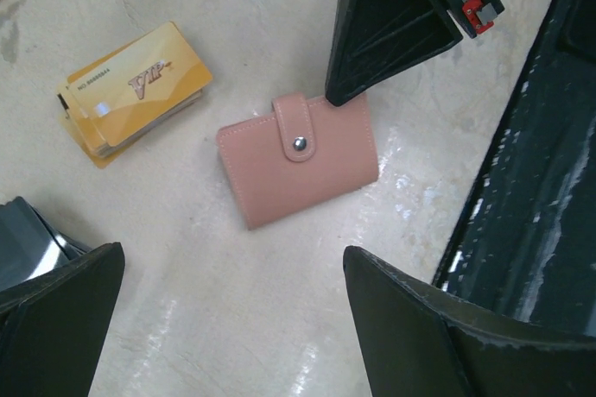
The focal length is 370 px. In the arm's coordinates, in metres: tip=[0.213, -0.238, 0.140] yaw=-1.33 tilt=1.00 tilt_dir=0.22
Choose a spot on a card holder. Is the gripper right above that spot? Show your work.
Card holder: pixel (298, 153)
Going straight down, the gripper lands at: (233, 253)
Error right in the image ≈ 0.043 m
Error up in the image ≈ 0.067 m
Image right, in the arm's axes = (cos(yaw), sin(yaw)) = (cos(-1.33), sin(-1.33)) = (0.238, -0.971)
Image up, in the arm's axes = (-sin(yaw), cos(yaw)) = (0.971, 0.238)
Move = error right × image right + error up × image up = 0.043 × (0.238, -0.971) + 0.067 × (0.971, 0.238) = (0.075, -0.026) m
Target = tip + move = (0.213, -0.238) + (0.075, -0.026) = (0.288, -0.264) m
Distance to move = √(0.075² + (-0.026)²) = 0.079 m
Lined up (within 0.02 m)? 0.079 ≥ 0.02, so no
